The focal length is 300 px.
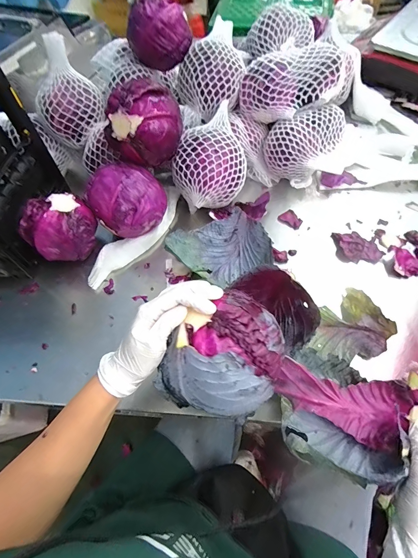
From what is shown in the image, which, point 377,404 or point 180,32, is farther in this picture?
point 180,32

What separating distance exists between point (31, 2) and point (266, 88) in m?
1.51

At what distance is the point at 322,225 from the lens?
1.855 ft

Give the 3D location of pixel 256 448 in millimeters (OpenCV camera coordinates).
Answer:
(160, 571, 1016)

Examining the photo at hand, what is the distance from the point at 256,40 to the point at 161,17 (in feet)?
0.71

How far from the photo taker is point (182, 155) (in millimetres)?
519

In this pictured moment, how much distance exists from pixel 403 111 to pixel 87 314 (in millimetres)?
837

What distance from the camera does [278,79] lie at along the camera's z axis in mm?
526

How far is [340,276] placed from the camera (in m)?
0.51

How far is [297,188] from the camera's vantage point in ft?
2.01

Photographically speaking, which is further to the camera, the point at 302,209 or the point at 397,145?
the point at 397,145

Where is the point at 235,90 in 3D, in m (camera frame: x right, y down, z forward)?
(0.048, -0.351, 0.561)

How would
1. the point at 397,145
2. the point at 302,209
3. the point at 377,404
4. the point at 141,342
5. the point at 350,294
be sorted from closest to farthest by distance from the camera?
the point at 141,342
the point at 377,404
the point at 350,294
the point at 302,209
the point at 397,145

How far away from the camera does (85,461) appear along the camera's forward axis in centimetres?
32.5

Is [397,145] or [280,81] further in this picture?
[397,145]

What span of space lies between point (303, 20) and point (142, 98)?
0.42 meters

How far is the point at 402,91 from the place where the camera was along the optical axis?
74.6cm

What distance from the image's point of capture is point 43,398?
1.452ft

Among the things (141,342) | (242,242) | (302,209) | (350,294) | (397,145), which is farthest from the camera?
(397,145)

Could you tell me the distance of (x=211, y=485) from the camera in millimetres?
462

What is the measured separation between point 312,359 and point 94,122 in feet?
1.88

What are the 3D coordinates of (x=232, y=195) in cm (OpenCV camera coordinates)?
(4.2, -15.3, 55.3)

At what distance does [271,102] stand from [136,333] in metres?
0.48
